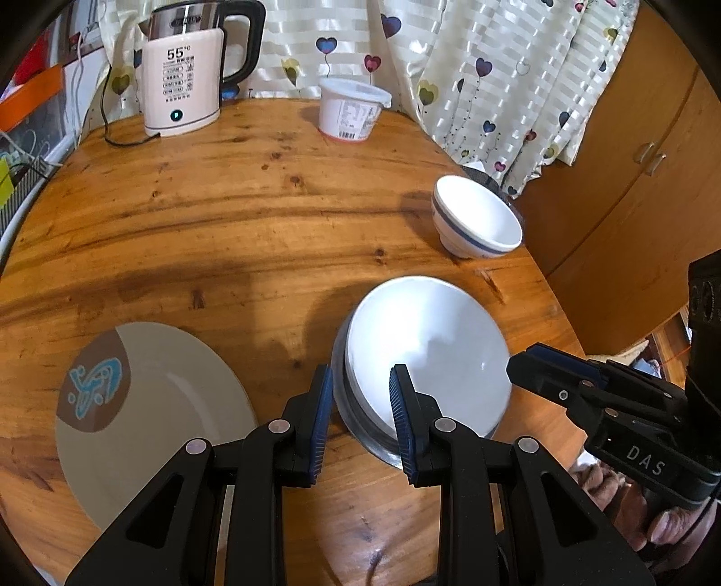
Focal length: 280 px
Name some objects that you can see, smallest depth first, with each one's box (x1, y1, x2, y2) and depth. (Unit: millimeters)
1. metal bowl: [331, 313, 402, 469]; 127 mm
2. white bowl: [346, 276, 511, 437]; 168 mm
3. white bowl: [432, 175, 522, 258]; 307 mm
4. white plastic cup: [319, 78, 392, 142]; 341 mm

